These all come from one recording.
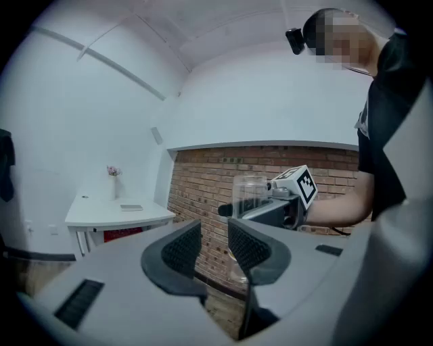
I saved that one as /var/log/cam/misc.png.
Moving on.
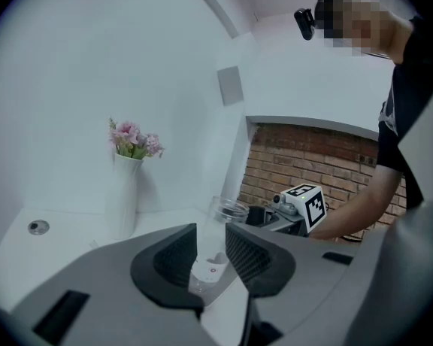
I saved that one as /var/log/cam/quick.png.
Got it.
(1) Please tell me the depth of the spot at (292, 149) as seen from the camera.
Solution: approximately 62.1 centimeters
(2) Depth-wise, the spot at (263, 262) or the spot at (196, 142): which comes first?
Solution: the spot at (263, 262)
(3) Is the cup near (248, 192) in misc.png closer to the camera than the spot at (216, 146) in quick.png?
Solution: yes
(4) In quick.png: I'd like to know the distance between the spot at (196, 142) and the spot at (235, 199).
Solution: approximately 45.9 centimeters
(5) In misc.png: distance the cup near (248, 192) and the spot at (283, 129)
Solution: approximately 69.0 centimeters
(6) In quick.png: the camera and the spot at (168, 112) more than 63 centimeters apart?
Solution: no
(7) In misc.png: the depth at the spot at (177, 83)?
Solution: approximately 123.8 centimeters
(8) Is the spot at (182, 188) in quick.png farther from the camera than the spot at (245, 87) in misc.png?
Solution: no
